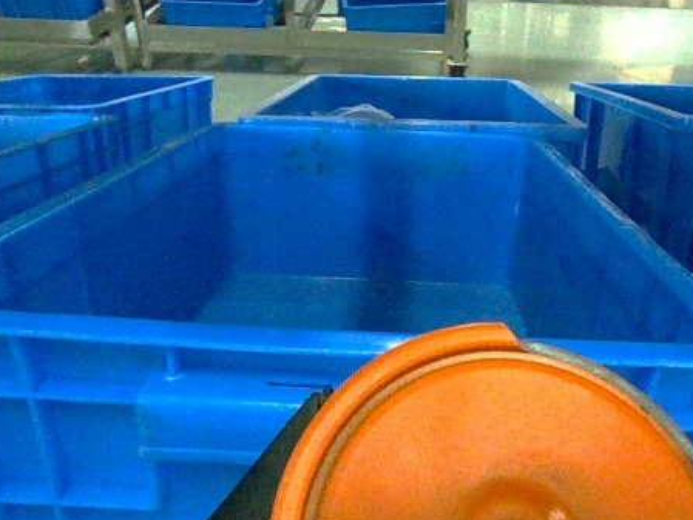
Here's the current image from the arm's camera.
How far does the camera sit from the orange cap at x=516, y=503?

Somewhere near 0.061 m.

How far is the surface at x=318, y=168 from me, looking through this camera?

The surface at x=318, y=168 sits about 0.615 m away.

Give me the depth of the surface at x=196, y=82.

Close to 0.996 m.

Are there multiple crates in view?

Yes, there are several.

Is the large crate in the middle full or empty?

The large middle crate looks empty.

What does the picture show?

Several blue plastic crates stand in an indoor area, with a round orange object in the foreground at the lower right.

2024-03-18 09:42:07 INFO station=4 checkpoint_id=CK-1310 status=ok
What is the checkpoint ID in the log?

It is CK-1310.

